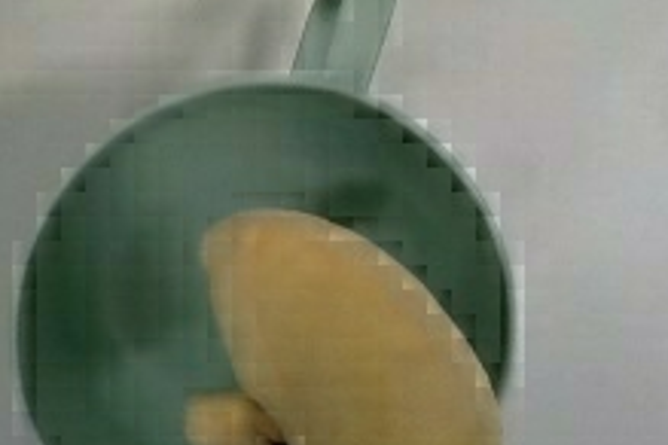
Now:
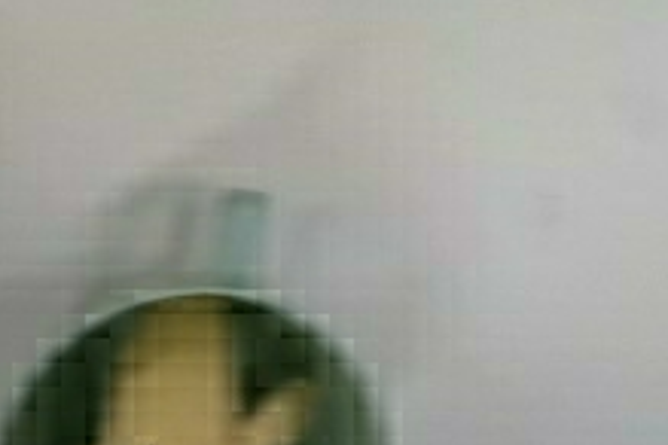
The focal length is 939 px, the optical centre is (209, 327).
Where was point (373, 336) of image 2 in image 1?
out of view
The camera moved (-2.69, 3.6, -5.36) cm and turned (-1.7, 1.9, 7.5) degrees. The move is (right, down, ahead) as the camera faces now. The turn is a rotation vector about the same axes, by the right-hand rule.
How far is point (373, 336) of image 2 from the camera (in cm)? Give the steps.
In image 1: out of view, so can't triangulate
Depth ≈ 33.3 cm
